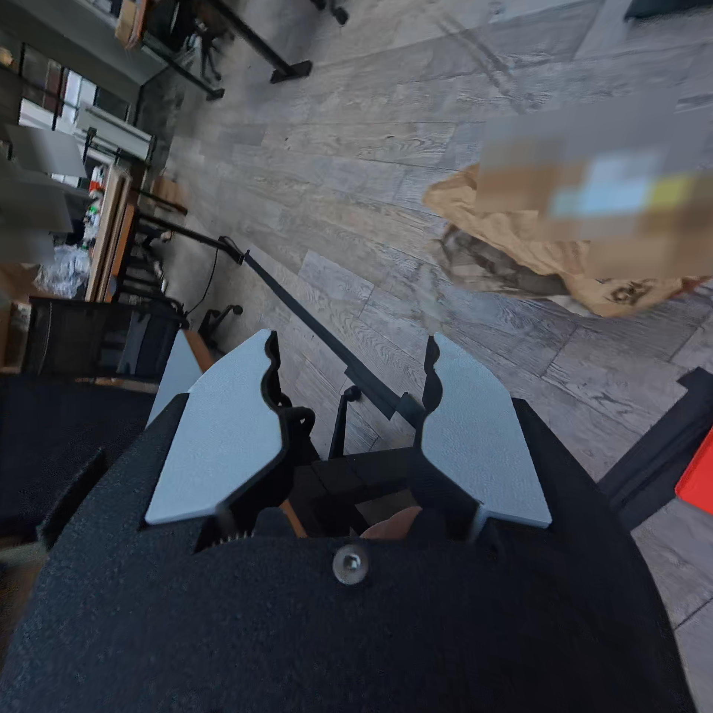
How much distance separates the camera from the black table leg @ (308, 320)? 159.7 cm
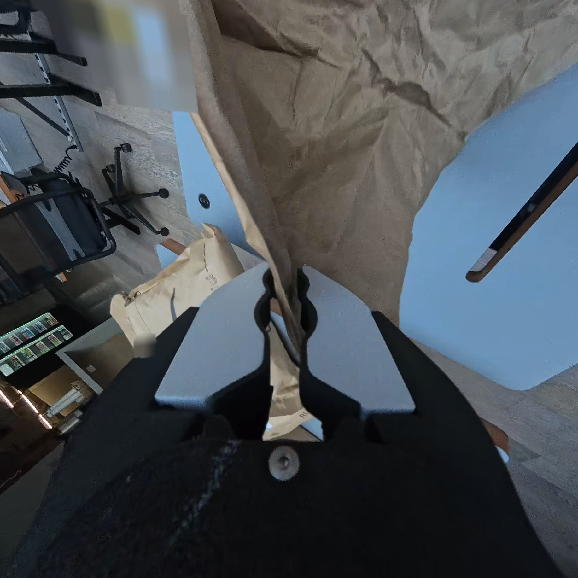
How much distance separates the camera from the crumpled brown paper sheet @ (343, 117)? 18.4 cm
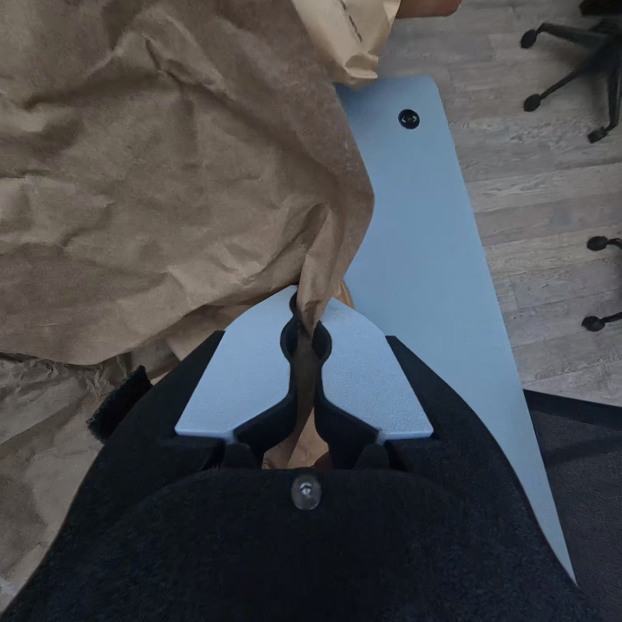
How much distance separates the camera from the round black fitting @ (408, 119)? 41.2 cm
